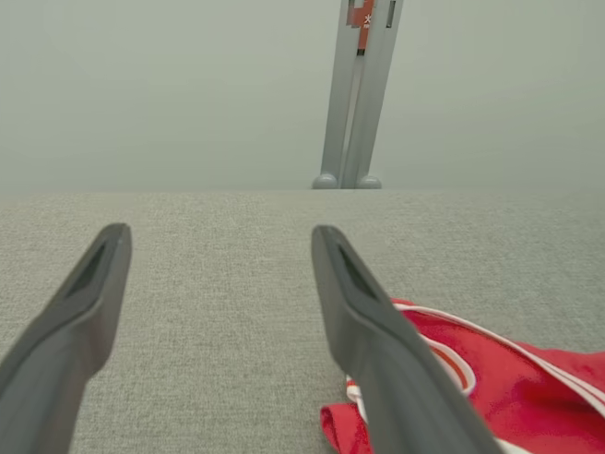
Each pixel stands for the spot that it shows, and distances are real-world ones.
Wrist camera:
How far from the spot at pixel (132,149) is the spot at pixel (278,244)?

Roughly 17.1 inches.

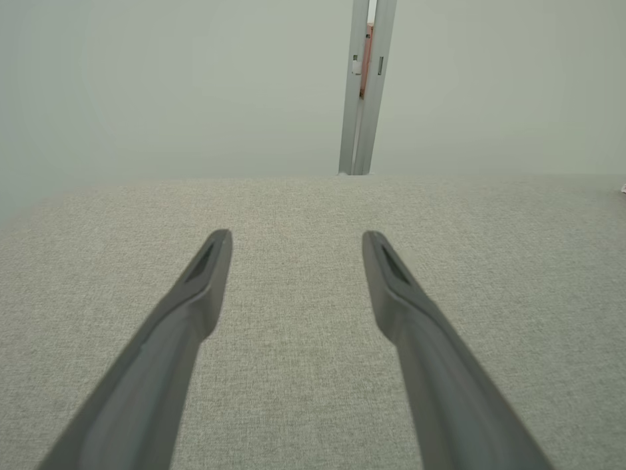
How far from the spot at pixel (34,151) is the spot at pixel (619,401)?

Roughly 39.3 inches.

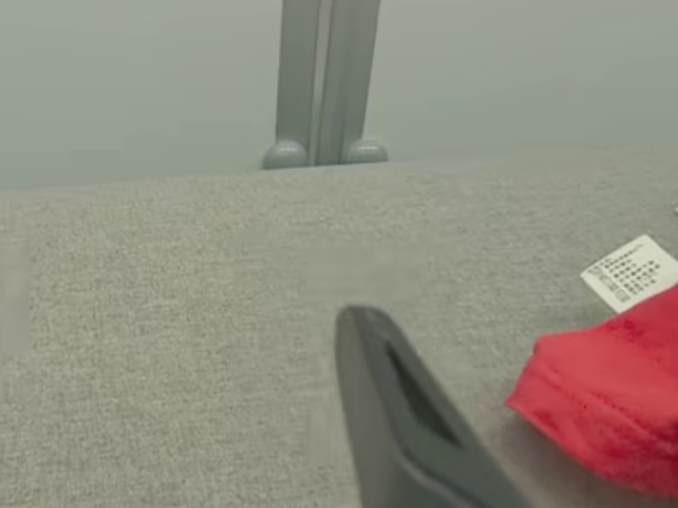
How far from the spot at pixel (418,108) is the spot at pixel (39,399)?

Roughly 21.9 inches.

